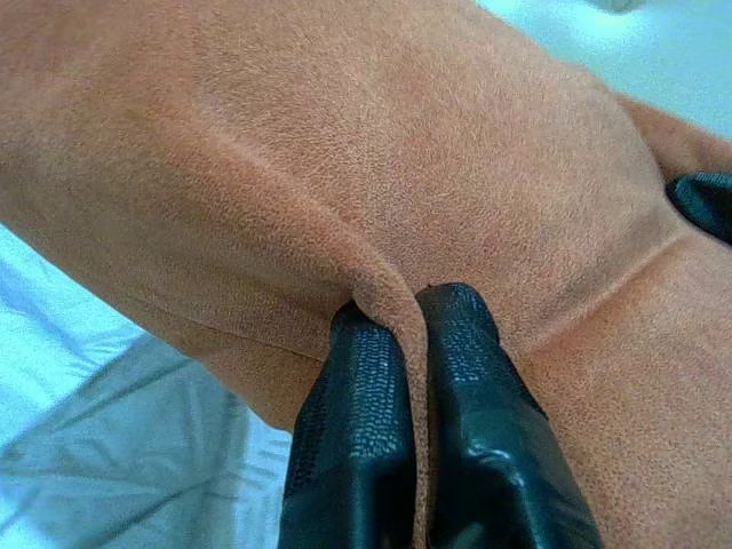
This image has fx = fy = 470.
- Measure point x=662, y=485 to point x=243, y=438, straight line. Report lengths in inches.
- 14.4 in
- Assess if point x=368, y=283 is at a larger distance from the camera than point x=92, y=244.
- no
- how far away is point x=504, y=153 from the camera in this shot
Report lengths in inches.
- 4.4 in
- What's the distance to point x=643, y=279 from the camera position? Report lengths in inches.
- 4.6 in
